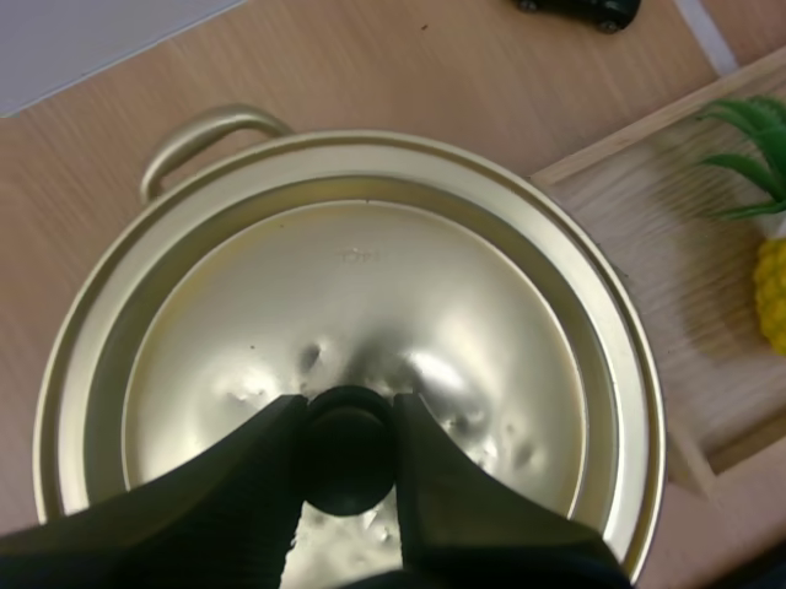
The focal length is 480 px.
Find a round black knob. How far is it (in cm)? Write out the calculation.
Pixel: (346, 448)
Edge pixels: (345, 387), (345, 515)
Size in the image = 515 − 387 = 128 px
Actual size ≈ 3.0 cm
Distance = focal length × actual size ÷ size in the image = 480 × 3.0 ÷ 128 = 11.2 cm
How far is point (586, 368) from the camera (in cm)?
14.8
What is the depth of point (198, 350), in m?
0.145
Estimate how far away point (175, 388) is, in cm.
14.5
